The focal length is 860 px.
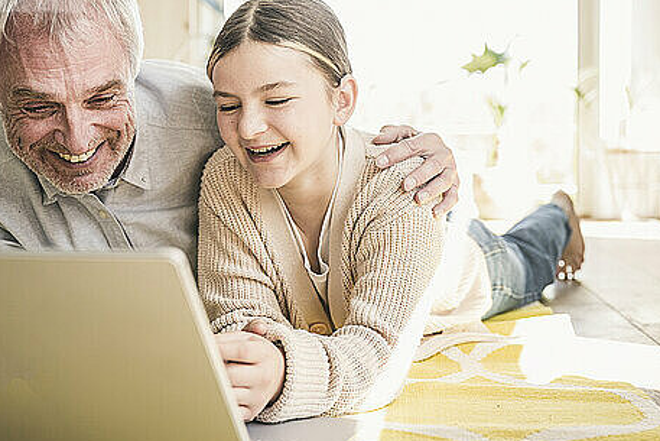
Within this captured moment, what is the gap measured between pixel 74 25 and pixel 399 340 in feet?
1.89

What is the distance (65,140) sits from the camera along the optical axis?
1.12 metres

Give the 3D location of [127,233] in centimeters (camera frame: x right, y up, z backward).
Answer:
(-32, -2, -134)

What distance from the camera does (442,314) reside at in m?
1.58

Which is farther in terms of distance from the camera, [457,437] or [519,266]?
[519,266]

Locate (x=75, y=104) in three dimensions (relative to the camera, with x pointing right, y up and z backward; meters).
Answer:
(-0.33, 0.15, -1.10)

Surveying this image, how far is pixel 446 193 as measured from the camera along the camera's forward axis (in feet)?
4.01

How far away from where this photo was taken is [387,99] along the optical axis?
4.56 m

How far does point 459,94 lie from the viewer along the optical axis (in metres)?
4.59

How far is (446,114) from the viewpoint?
4.61 m

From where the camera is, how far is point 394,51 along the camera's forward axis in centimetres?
456

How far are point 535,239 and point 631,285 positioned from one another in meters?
0.37

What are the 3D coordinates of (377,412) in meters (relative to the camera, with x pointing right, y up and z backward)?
(0.06, -0.24, -1.08)

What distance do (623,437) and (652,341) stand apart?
0.61 m

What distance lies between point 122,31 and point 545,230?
1.24m

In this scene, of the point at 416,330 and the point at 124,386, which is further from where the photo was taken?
the point at 416,330

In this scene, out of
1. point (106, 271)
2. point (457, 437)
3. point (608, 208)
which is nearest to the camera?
point (106, 271)

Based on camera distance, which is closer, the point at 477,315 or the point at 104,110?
the point at 104,110

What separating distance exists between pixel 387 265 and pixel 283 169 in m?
0.19

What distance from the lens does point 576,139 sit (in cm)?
454

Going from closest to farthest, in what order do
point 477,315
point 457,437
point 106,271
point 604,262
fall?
1. point 106,271
2. point 457,437
3. point 477,315
4. point 604,262

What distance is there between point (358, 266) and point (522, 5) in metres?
3.66

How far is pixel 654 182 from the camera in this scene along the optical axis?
4.32 m
